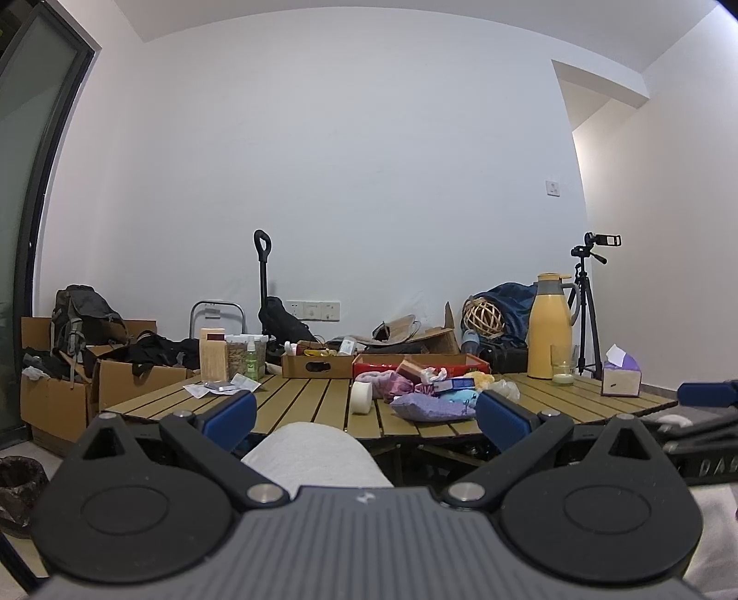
Quick one: the purple knitted pouch seen at column 432, row 407 nearer the lens than the cardboard tray seen at column 315, row 365? Yes or no?
yes
Please tell me the depth of the slatted wooden table seen at column 299, row 397 as seen from the camera. [cm]
From the lens, the slatted wooden table seen at column 299, row 397 is about 75.2 centimetres away.
The point at column 521, row 113 vs the white foam roll seen at column 360, row 397: is the first one nearer the camera? Yes or no?
no
How much distance separates the camera from the point at column 263, row 374? [cm]
From where the picture was taken, the point at column 263, row 374 is about 98.2 centimetres away.
Estimate the real-world distance between the purple knitted pouch seen at column 432, row 407 and the white foam roll seen at column 360, row 397. [cm]
The distance of the purple knitted pouch seen at column 432, row 407 from the white foam roll seen at column 360, row 397 is about 13.2 centimetres.
Distance from the cardboard tray seen at column 315, row 365 to the point at column 521, row 113? [cm]
Going straight from the point at column 521, row 113 to the cardboard tray seen at column 315, row 365 covers 180.6 centimetres.
Which object has the greater depth, the point at column 333, row 130 or the point at column 185, row 492?
Comparing the point at column 333, row 130 with the point at column 185, row 492, the object at greater depth is the point at column 333, row 130.
